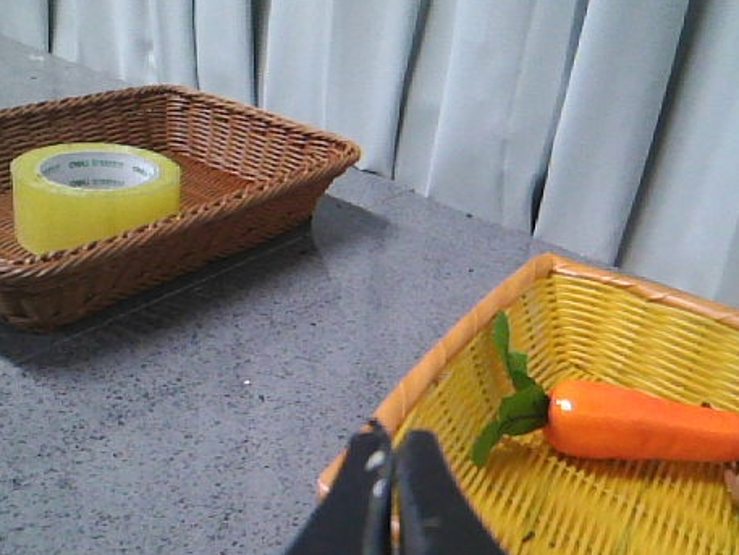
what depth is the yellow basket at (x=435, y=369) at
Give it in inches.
around 15.2 inches
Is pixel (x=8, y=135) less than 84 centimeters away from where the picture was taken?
yes
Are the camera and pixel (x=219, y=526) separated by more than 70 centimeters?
no
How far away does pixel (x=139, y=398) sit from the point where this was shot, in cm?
around 44.2 centimeters
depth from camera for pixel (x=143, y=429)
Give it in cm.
around 41.9 centimeters
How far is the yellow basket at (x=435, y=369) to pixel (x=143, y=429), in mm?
around 158 millimeters
